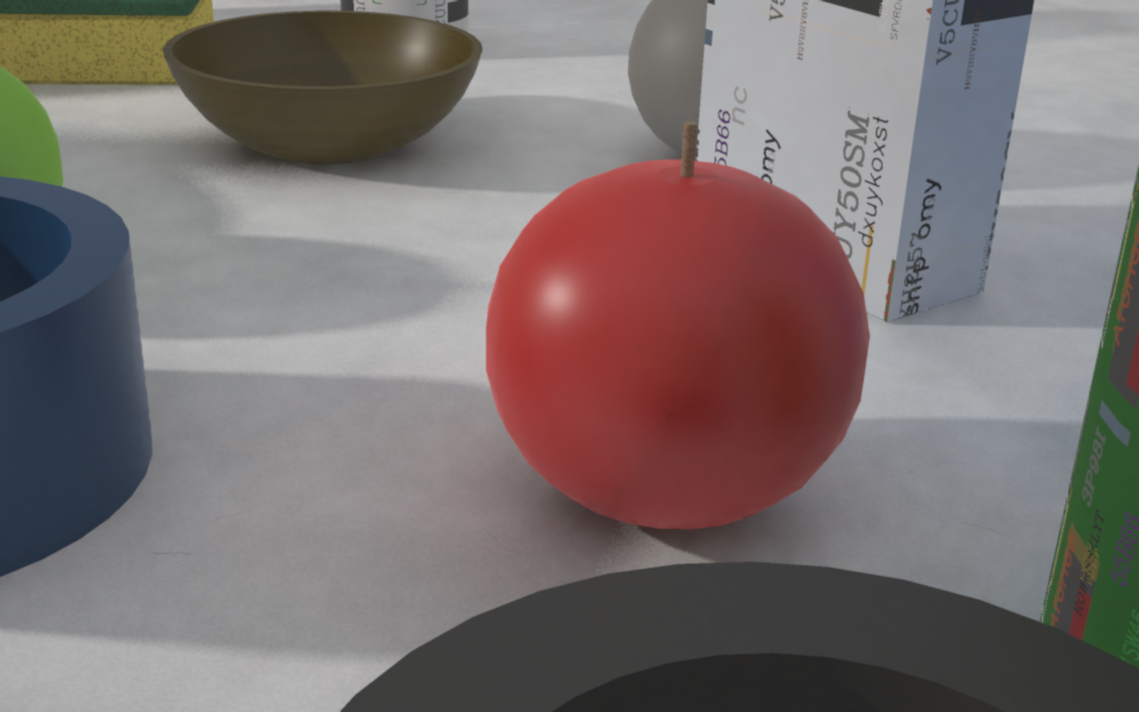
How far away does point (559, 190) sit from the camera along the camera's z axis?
1.526 ft

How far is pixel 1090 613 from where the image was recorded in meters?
0.216

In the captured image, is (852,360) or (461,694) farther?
(852,360)

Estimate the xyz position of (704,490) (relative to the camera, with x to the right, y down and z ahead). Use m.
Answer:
(0.024, 0.024, 0.258)

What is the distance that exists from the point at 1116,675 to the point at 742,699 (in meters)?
0.045

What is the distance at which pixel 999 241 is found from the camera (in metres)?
0.436

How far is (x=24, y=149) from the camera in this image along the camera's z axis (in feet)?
1.177

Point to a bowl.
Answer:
[324,61]

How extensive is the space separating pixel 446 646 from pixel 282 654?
83 mm

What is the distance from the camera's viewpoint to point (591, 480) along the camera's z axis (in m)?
0.262

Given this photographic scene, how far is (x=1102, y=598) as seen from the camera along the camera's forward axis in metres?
0.212

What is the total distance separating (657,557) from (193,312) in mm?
157

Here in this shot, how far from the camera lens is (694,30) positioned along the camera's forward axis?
454 millimetres

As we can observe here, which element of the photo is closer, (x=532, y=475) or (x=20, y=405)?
(x=20, y=405)

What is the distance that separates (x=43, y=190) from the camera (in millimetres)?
312

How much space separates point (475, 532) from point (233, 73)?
0.287 m

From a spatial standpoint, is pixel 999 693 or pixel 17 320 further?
pixel 17 320

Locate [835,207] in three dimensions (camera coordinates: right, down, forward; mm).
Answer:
(72, -40, 385)
